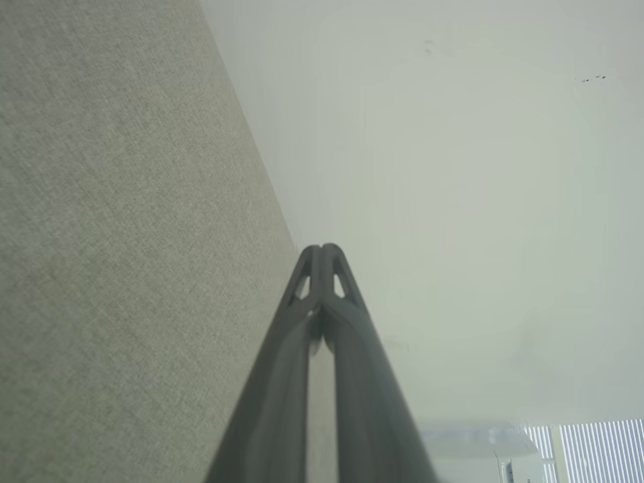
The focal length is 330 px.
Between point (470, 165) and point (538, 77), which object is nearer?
point (538, 77)

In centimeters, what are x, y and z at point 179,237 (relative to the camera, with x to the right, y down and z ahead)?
(-9.7, -0.3, 22.9)

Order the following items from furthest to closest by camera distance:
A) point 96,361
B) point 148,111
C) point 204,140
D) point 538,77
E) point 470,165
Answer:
point 470,165
point 538,77
point 204,140
point 148,111
point 96,361

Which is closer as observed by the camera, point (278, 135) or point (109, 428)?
point (109, 428)

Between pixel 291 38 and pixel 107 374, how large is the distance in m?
0.51

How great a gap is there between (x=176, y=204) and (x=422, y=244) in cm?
58.6

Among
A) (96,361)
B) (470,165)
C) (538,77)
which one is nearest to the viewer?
(96,361)

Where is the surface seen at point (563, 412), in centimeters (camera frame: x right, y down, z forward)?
(81.0, 57.5, 106.0)

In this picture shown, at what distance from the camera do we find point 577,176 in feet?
1.94

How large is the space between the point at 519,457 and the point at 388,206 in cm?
92.4

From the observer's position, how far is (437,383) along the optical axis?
102.6cm

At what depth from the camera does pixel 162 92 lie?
0.23 meters

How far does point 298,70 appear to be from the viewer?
528 mm

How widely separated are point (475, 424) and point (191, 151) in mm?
1311

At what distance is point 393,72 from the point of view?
0.52 metres

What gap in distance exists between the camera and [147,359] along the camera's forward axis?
0.626 feet

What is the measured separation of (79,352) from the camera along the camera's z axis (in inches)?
6.06

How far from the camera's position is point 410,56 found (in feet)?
1.65

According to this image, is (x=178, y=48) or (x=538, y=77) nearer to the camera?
(x=178, y=48)

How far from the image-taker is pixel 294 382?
6.5 cm

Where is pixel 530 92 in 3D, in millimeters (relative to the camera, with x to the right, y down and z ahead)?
(344, -247, 515)

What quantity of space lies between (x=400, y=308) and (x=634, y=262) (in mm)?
541

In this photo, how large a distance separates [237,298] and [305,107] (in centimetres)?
39.3
